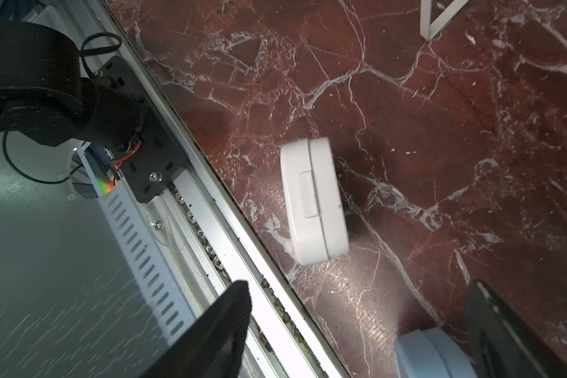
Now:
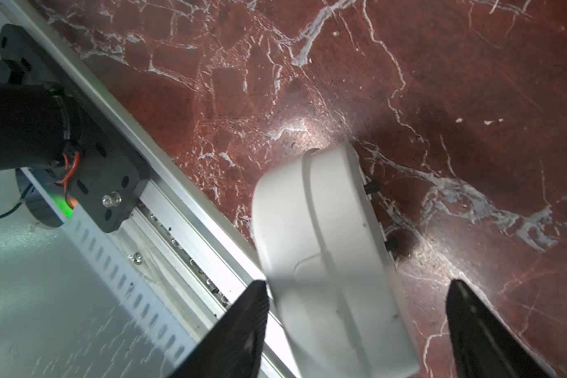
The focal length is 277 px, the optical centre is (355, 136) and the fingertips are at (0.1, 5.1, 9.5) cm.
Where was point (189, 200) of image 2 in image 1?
[211, 185]
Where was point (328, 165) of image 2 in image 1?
[320, 146]
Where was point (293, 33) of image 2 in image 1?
[307, 91]
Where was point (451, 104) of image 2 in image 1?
[389, 140]
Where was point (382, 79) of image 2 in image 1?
[353, 122]
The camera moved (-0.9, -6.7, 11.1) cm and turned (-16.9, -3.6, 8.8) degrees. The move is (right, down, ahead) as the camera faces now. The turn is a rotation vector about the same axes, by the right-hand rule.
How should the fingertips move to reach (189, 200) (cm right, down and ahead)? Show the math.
Match in image 1: (211, 185)
Lens distortion: small
Corrected for the turn = (211, 185) rotated by (16.9, 3.6, -8.8) degrees = (237, 122)
Parallax in y = 122 − 200 = -78 px
Pixels from centre = 122 − 136 = -14 px
Depth = (focal length × move down − pixels from centre × move ahead) / parallax = (277 × (-6.7) − (-14) × 11.1) / (-78) = (-1855.9 − (-155.4)) / (-78) = -1700.5 / (-78) = 21.8 cm
Right of the camera ≈ -13.1 cm
Down from the camera ≈ 4.7 cm
Offset = (right, down, depth) − fingertips = (-13.1, 4.7, 21.8) − (0.1, 5.1, 9.5) = (-13.2, -0.4, 12.3) cm
Between the fingers? no
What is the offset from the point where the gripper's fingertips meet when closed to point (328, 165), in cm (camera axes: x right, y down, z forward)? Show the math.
Match in image 1: (320, 146)
Lens distortion: small
Corrected for the turn = (320, 146) rotated by (16.9, 3.6, -8.8) degrees = (332, 67)
Parallax in y = 67 − 165 = -98 px
Pixels from centre = 67 − 136 = -69 px
Depth = (focal length × move down − pixels from centre × move ahead) / parallax = (277 × (-6.7) − (-69) × 11.1) / (-98) = (-1855.9 − (-765.9)) / (-98) = -1090 / (-98) = 11.1 cm
Right of the camera = (x − centre x) × depth / focal length = (328 − 355) × 11.1 / 277 = -1.1 cm
Down from the camera = (y − centre y) × depth / focal length = (165 − 136) × 11.1 / 277 = 1.2 cm
Offset = (right, down, depth) − fingertips = (-1.1, 1.2, 11.1) − (0.1, 5.1, 9.5) = (-1.2, -3.9, 1.6) cm
Between the fingers? no
